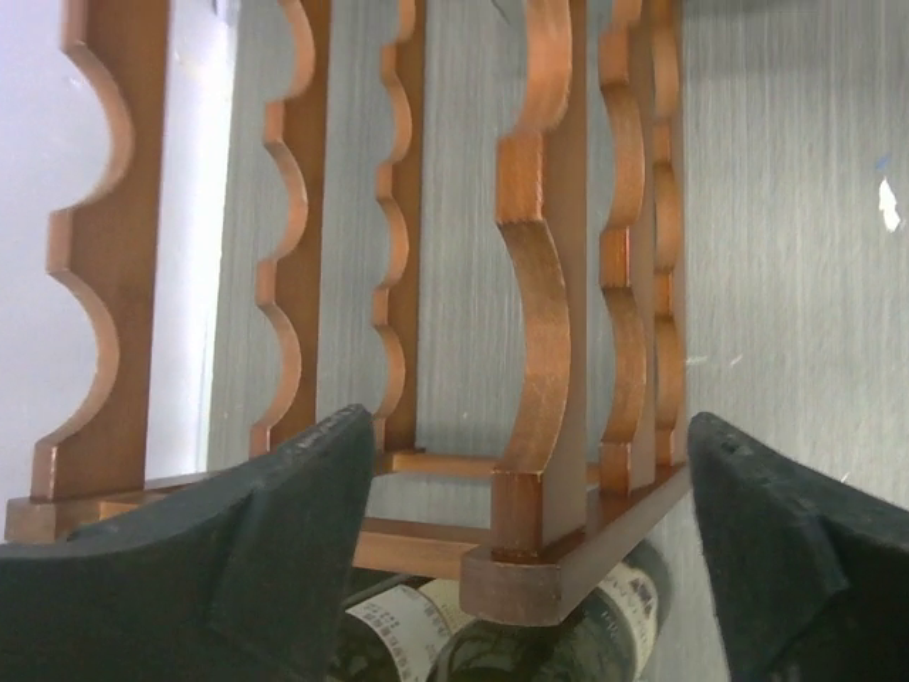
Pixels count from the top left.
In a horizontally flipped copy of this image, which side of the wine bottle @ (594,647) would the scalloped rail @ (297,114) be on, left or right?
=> right
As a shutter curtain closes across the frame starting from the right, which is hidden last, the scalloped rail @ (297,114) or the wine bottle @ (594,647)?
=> the scalloped rail
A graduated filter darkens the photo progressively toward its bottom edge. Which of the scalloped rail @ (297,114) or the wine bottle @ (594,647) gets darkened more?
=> the wine bottle
